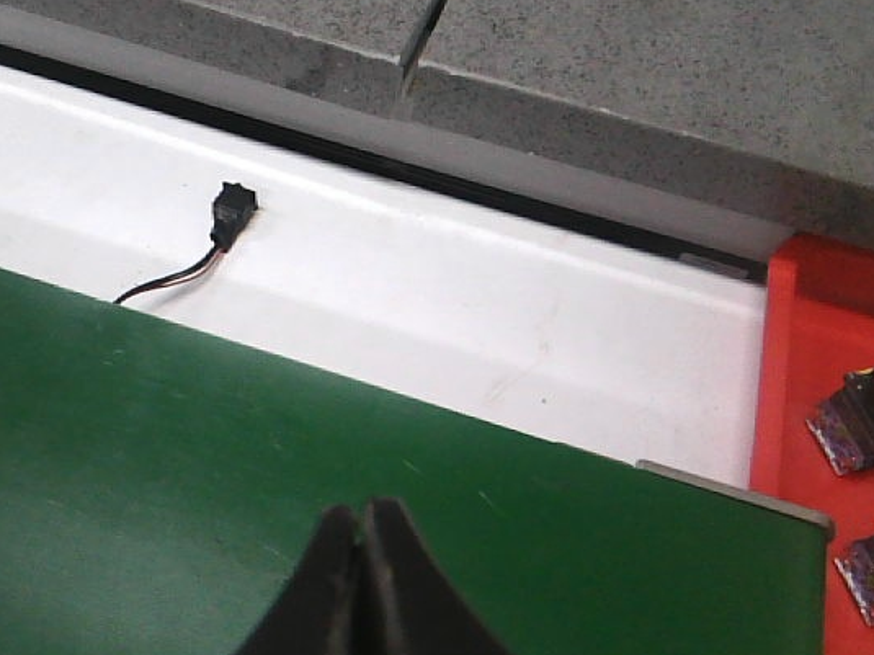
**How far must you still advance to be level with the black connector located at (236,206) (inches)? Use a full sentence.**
Depth-wise, along the approach, the black connector located at (236,206) lies in front of the fingers by 14.0 in.

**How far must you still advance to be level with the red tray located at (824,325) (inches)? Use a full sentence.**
Depth-wise, along the approach, the red tray located at (824,325) lies in front of the fingers by 12.3 in.

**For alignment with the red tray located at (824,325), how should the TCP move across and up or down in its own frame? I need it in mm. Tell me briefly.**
Move 252 mm right and 71 mm down.

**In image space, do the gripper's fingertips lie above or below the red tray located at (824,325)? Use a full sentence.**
The gripper's fingertips appear below the red tray located at (824,325) in the picture.

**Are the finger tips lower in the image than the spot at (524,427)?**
Yes.

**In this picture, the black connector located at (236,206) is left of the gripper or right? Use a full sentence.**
Horizontally, the black connector located at (236,206) is offset from the gripper to the left.

